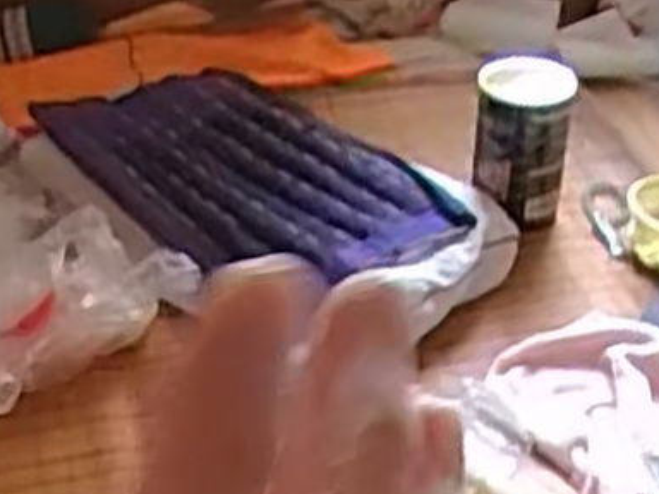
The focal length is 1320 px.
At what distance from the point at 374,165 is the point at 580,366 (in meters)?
0.374

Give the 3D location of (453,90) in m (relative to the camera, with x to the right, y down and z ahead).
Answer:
(0.183, -0.231, 1.978)

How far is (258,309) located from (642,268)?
1.365m

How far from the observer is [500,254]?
1.413m

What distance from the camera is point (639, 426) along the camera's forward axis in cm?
118.7

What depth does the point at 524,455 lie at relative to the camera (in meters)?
1.079

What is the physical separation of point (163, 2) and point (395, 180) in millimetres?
867

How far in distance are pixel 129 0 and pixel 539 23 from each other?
690 millimetres

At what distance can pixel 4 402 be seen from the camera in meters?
1.163

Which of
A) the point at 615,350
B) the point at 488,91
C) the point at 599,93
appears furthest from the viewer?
the point at 599,93

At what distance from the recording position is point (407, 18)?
7.550 feet

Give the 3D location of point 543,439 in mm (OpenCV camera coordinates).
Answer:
(183, 166, 1132)

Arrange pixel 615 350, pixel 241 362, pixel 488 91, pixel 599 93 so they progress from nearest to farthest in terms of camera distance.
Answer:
pixel 241 362 < pixel 615 350 < pixel 488 91 < pixel 599 93

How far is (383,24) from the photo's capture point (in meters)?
2.305

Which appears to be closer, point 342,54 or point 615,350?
point 615,350

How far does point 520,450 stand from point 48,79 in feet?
3.818

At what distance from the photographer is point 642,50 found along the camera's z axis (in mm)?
2155

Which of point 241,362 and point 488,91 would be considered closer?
point 241,362

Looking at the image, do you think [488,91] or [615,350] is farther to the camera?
[488,91]

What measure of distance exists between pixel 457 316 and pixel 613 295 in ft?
0.710

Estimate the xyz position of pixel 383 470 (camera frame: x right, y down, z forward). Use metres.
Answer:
(0.007, 0.028, 0.165)

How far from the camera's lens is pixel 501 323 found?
1369 millimetres

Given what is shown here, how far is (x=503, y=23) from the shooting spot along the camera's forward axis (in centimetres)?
225.0
